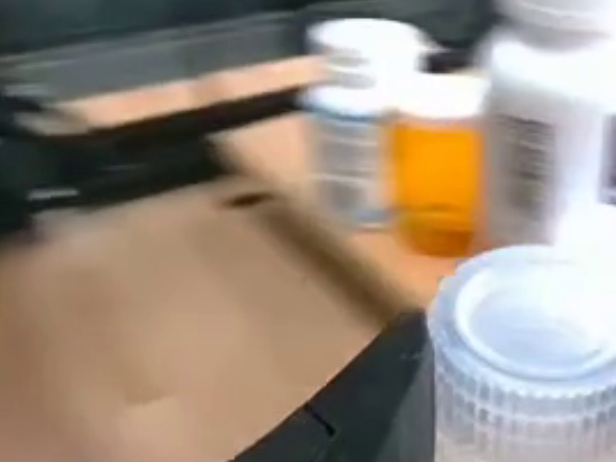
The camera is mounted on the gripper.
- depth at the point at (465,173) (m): 0.285
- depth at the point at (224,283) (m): 0.384
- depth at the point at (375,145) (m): 0.309
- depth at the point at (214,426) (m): 0.303
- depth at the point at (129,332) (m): 0.359
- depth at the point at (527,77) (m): 0.218
